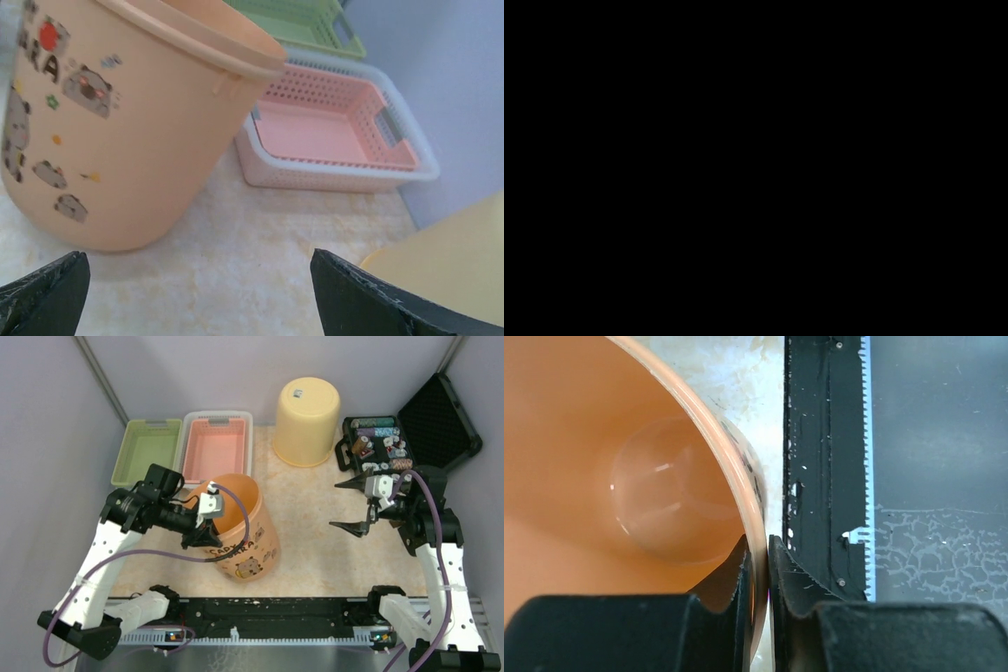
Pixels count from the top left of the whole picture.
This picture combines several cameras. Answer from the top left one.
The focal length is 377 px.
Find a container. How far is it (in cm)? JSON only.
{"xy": [118, 130], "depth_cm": 29.9}
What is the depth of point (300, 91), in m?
0.695
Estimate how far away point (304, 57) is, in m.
0.655
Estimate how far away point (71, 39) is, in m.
0.265
